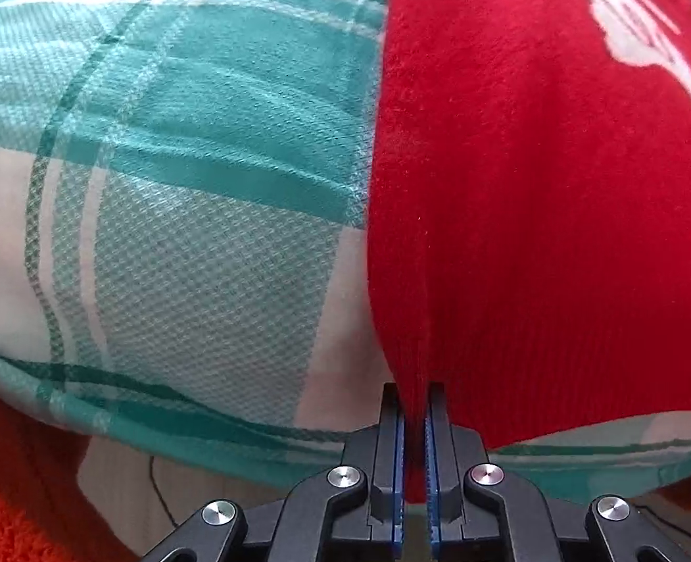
The depth of point <461, 312> is 11 cm.
The range from the camera to point <469, 125> is 12 cm.
The camera's distance to point <488, 385> comes out to 12 cm.
The camera is separated from point <373, 60> by 12 cm.
